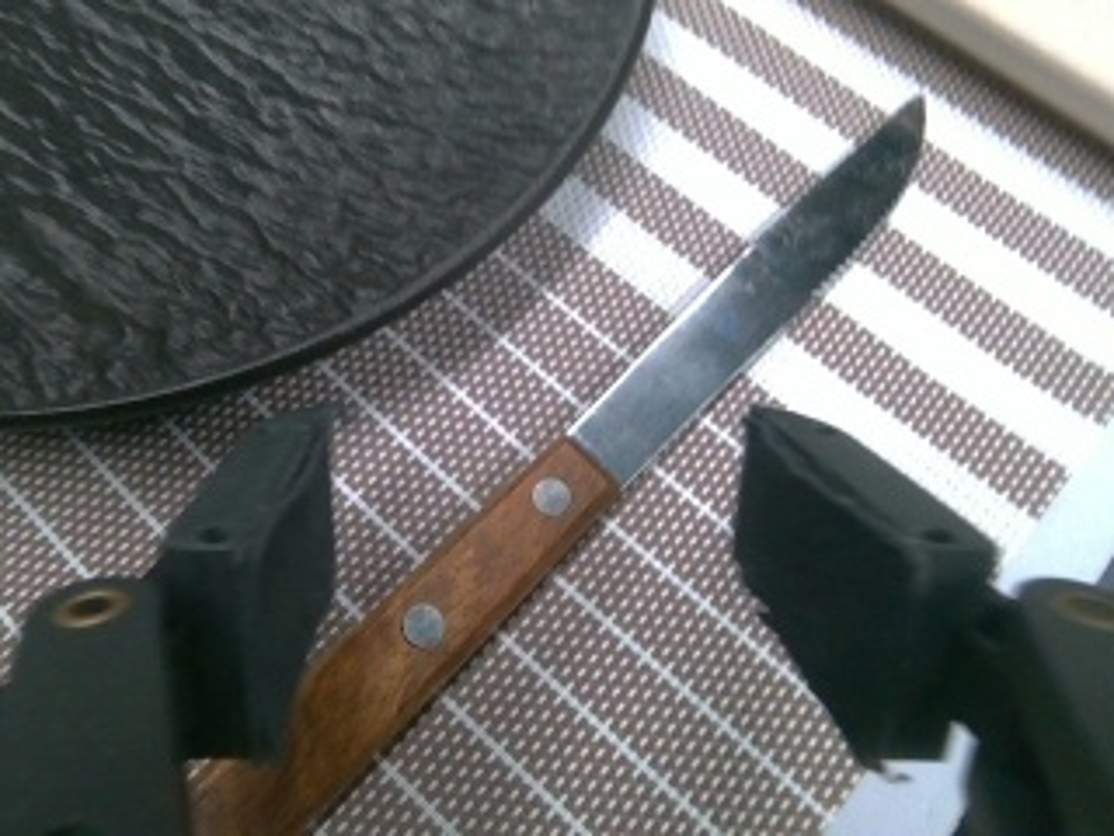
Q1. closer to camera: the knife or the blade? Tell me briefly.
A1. The knife, by the look of it.

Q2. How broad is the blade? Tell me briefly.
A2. The blade: about 1.4 cm.

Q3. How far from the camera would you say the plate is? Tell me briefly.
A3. Depth: 12.8 cm.

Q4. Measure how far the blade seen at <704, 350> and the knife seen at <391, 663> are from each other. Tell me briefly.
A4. approx 7.5 cm

